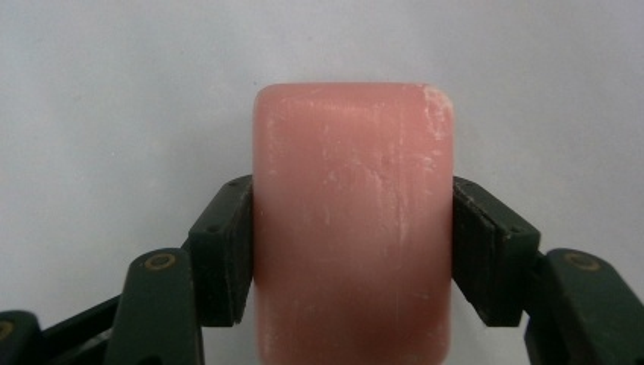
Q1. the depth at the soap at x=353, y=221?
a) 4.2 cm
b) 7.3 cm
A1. b

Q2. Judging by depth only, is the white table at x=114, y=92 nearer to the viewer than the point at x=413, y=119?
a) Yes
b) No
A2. b

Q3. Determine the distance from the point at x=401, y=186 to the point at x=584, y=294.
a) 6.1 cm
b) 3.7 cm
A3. b

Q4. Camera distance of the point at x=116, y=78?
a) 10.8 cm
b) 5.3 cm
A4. a

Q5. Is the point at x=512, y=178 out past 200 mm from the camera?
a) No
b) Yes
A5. a

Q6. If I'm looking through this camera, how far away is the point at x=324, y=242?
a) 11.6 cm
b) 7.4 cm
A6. b

